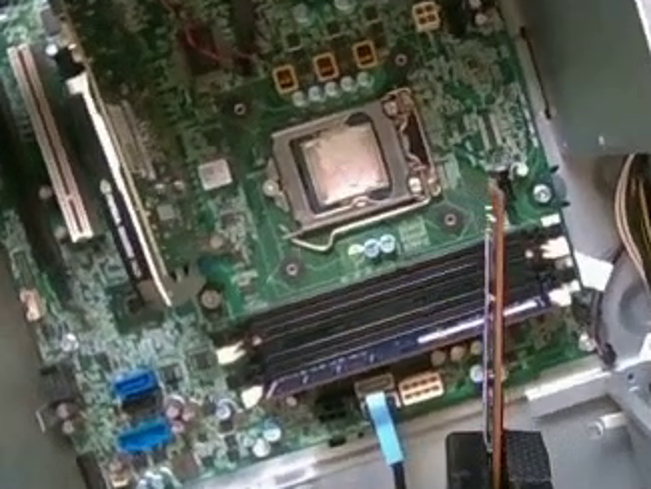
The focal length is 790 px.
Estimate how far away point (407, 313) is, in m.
0.357
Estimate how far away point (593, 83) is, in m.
0.283
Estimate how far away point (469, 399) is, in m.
0.379
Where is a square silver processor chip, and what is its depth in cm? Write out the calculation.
Position in the image: (351, 165)
Edges: (280, 183), (424, 142)
Apparent size = √((424 - 280)² + (183 - 142)²) = 150 px
Physical size ≈ 6.7 cm
Distance from the camera = focal length · physical size / apparent size = 790 · 6.7 / 150 = 35.3 cm
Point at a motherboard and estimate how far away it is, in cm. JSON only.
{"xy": [239, 145], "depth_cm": 35.5}
